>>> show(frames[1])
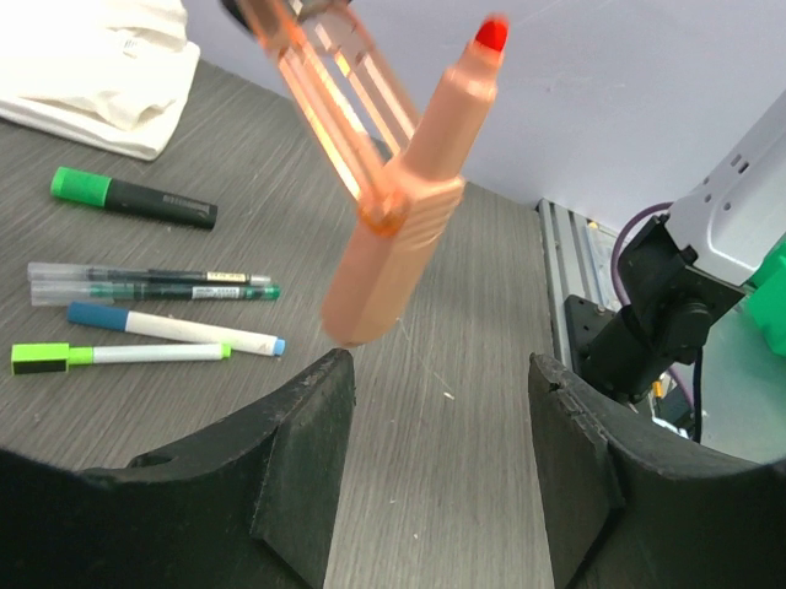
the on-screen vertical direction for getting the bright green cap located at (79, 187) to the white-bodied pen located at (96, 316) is down
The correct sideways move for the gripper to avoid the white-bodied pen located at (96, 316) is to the right.
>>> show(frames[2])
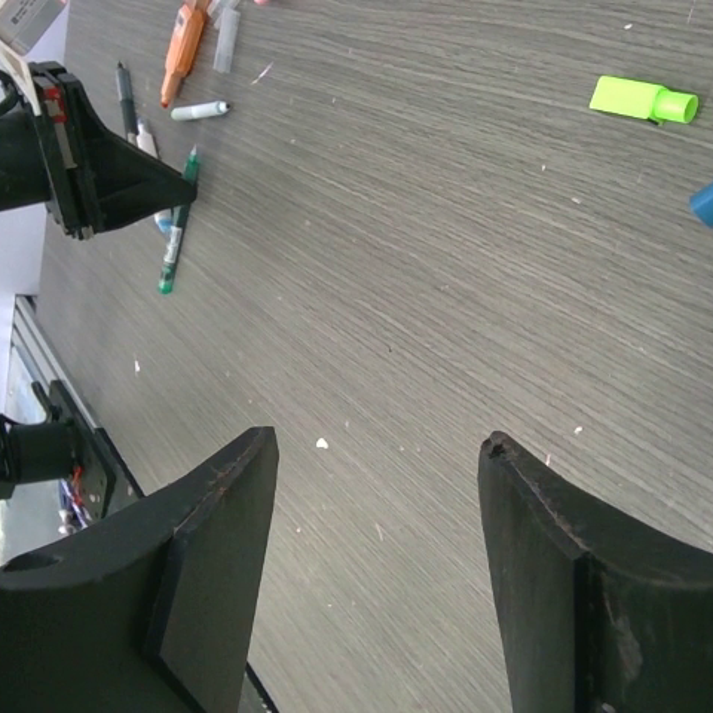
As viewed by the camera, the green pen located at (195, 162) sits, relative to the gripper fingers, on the left.
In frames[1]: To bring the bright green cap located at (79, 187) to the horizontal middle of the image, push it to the right.
